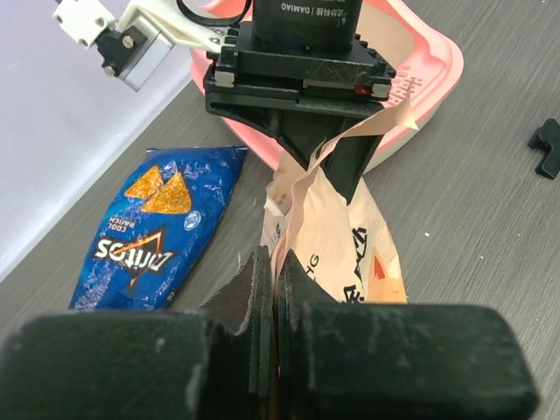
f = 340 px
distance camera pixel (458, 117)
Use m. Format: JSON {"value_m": 0.473}
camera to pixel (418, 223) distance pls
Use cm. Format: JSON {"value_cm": 42.1}
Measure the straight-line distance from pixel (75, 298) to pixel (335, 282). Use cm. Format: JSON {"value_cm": 43.4}
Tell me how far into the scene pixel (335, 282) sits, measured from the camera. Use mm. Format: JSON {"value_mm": 179}
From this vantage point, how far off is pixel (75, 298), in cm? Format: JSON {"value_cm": 47.0}
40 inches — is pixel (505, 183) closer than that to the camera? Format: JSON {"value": true}
